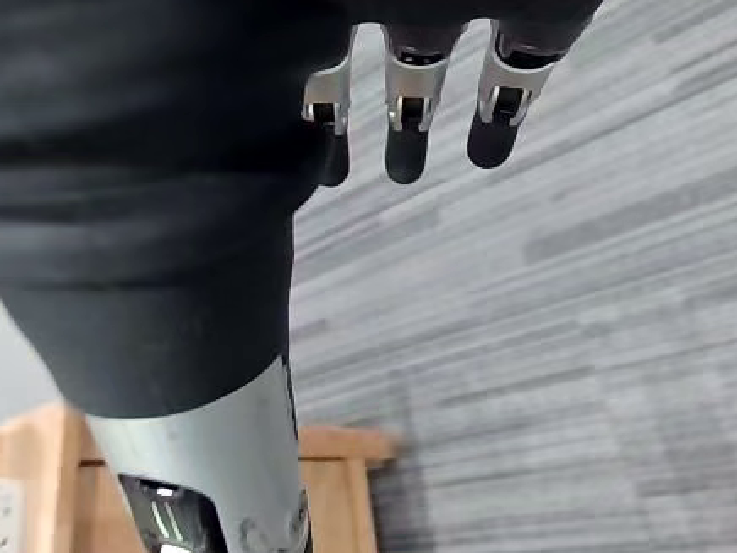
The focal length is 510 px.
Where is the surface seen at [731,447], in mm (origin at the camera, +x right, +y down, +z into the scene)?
(302, 142, 426)

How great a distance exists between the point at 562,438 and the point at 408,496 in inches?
7.30

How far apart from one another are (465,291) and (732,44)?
35.6 centimetres

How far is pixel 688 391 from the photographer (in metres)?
0.452

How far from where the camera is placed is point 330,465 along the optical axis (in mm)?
519

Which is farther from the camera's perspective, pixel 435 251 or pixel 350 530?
pixel 435 251

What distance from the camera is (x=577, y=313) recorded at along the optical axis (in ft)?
1.710

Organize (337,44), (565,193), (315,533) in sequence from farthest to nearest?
(565,193)
(315,533)
(337,44)

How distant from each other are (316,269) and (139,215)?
2.290 ft

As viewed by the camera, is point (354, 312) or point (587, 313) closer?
point (587, 313)

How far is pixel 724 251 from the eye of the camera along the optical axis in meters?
0.464

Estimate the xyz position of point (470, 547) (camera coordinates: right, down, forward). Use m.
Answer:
(0.105, 0.277, 0.522)

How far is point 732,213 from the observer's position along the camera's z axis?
46.8cm

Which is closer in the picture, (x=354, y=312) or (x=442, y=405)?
(x=442, y=405)

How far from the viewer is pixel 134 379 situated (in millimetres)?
61

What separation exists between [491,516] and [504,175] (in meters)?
0.379

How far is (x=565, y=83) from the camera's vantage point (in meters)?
0.596

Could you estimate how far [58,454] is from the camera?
11.86 inches

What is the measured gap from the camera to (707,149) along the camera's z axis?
49.4 cm

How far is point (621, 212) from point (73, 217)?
554 millimetres

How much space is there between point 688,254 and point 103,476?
51.3 cm

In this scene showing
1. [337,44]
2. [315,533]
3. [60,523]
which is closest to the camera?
[337,44]

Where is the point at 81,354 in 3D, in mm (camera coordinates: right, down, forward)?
(-34, 9, 60)
